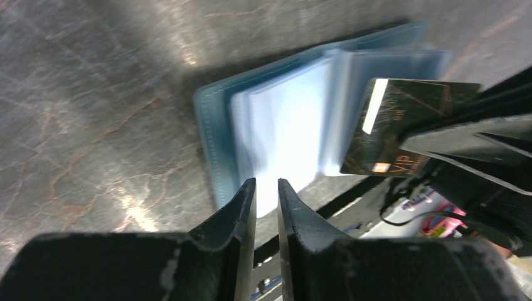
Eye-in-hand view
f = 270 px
Measured at the fingertips, my distance to the black card at (407, 103) is 3 inches.
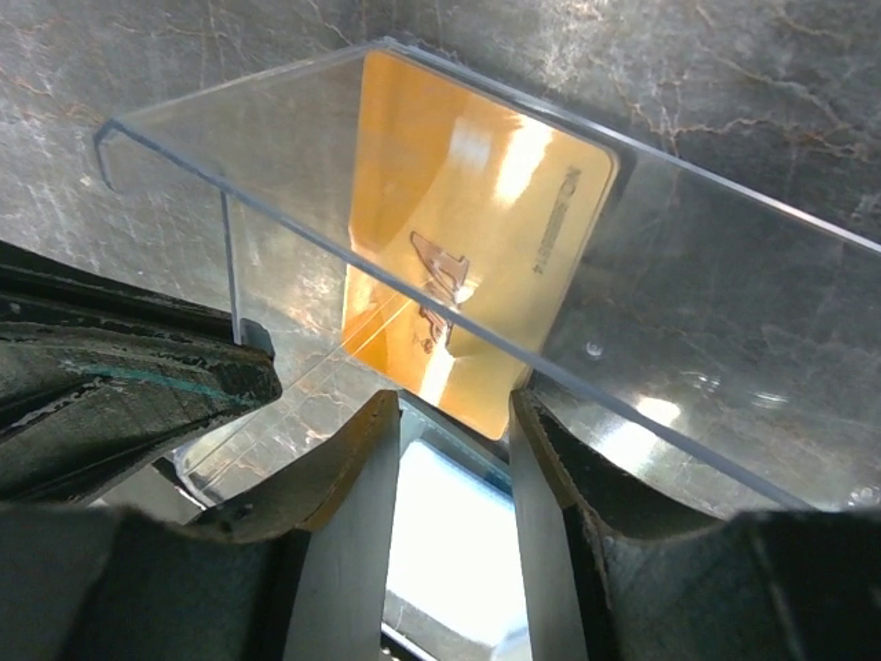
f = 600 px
Measured at the fingertips, my distance to the orange-gold card at (483, 186) is 2 inches.
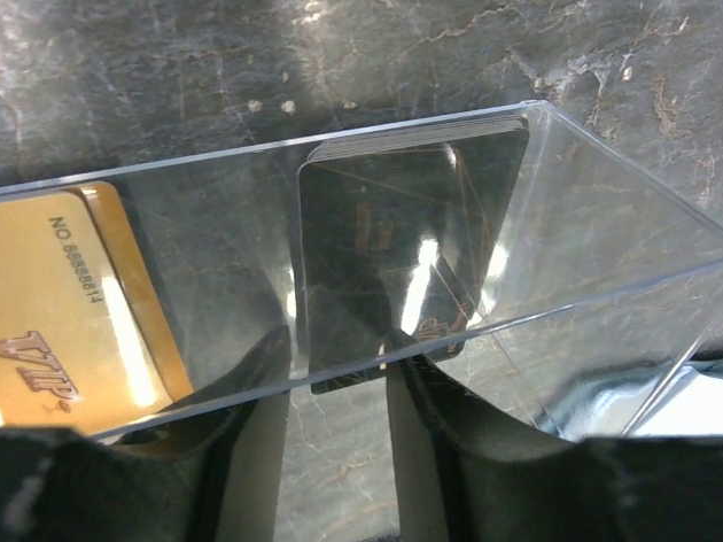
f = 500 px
Measured at the fingertips, my distance to the orange-gold card at (6, 316) is 3 inches.
